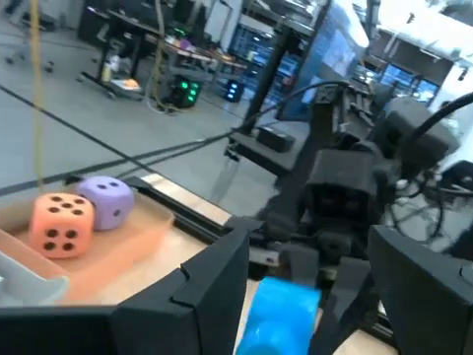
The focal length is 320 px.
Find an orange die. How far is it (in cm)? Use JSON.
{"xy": [61, 228], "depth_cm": 49.5}
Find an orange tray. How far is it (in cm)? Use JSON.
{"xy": [124, 249], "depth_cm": 51.6}
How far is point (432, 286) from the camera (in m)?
0.068
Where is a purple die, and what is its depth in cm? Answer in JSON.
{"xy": [102, 190], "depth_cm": 60.3}
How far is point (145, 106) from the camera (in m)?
4.399
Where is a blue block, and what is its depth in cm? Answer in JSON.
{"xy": [285, 307], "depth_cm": 16.3}
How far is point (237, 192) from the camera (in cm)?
308.0
